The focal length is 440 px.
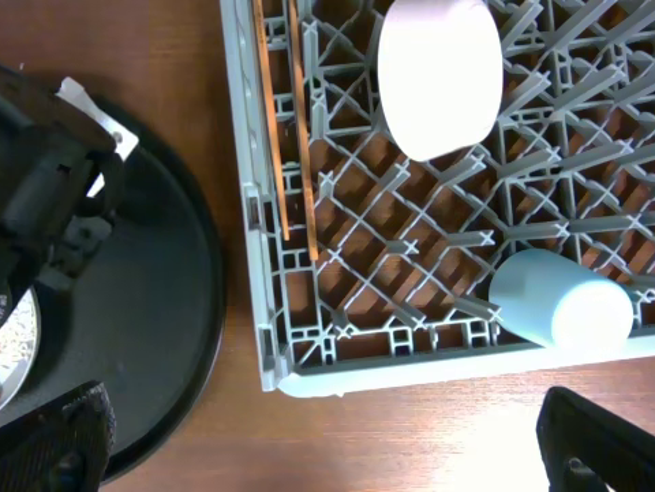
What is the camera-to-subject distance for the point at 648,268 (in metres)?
0.39

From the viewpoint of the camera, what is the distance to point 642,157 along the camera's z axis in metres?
0.37

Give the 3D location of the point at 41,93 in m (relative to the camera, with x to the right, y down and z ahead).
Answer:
(-0.146, -0.078, 0.222)

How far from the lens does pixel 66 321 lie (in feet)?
1.30

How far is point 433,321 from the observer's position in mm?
385

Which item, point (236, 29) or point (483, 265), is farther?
point (483, 265)

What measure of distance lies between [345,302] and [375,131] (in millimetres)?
151

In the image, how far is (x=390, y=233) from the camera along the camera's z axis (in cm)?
39.7

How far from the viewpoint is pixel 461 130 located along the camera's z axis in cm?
31.8

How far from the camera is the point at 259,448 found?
40.0 centimetres

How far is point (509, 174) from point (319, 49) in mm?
197

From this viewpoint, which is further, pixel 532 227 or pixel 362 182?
pixel 362 182

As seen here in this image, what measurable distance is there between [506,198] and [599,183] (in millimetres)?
86

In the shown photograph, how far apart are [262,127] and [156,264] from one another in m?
0.16

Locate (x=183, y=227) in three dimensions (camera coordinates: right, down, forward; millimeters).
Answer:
(-130, -17, 397)

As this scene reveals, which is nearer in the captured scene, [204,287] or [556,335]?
[556,335]

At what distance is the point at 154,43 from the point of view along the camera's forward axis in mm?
403

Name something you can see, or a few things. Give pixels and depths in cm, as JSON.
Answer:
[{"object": "pale blue cup", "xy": [564, 308], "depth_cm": 30.0}, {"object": "rack", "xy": [434, 362], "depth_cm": 37.9}, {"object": "white cup", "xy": [441, 69], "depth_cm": 30.0}]
